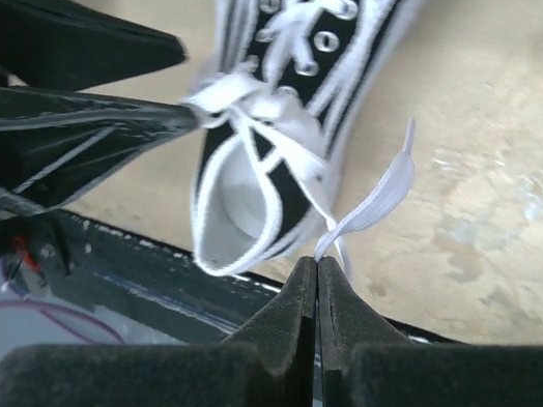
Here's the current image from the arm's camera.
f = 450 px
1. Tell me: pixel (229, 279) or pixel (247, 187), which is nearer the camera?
pixel (247, 187)
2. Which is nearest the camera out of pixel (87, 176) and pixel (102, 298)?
pixel (87, 176)
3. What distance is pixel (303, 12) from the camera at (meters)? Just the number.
0.196
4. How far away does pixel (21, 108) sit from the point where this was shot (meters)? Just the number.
0.166
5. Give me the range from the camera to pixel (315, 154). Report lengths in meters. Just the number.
0.206
